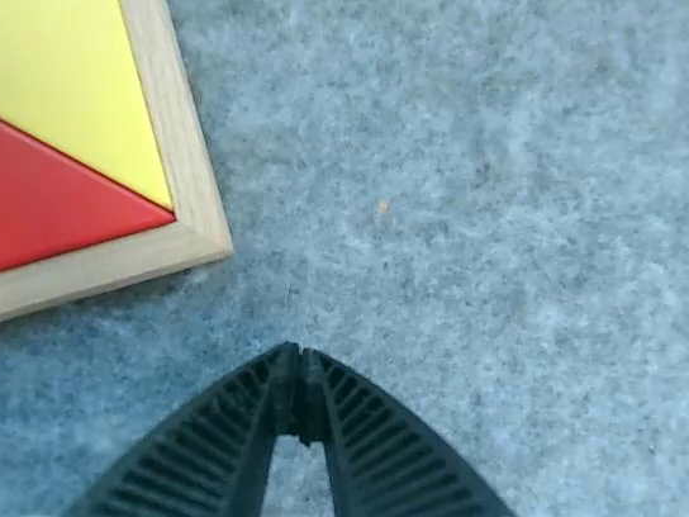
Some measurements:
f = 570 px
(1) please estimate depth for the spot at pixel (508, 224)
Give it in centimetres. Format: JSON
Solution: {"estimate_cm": 14.1}
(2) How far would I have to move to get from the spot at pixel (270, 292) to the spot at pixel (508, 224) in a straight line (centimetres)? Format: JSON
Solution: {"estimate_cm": 6.1}
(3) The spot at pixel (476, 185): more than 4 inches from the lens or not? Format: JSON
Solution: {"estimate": true}
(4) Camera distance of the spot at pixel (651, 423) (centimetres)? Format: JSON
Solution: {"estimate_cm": 13.5}
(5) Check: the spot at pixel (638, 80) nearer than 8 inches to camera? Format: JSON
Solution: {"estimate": true}
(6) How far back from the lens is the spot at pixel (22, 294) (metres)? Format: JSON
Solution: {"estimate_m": 0.128}
